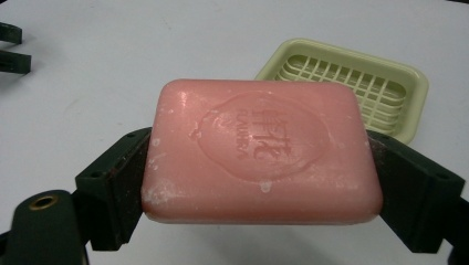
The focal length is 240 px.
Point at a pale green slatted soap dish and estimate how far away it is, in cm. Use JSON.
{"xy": [388, 84], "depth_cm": 20.1}
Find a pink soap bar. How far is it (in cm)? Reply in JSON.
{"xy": [261, 158], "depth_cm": 7.4}
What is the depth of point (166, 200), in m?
0.070
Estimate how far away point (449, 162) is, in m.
0.177
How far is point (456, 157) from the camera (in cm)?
17.9
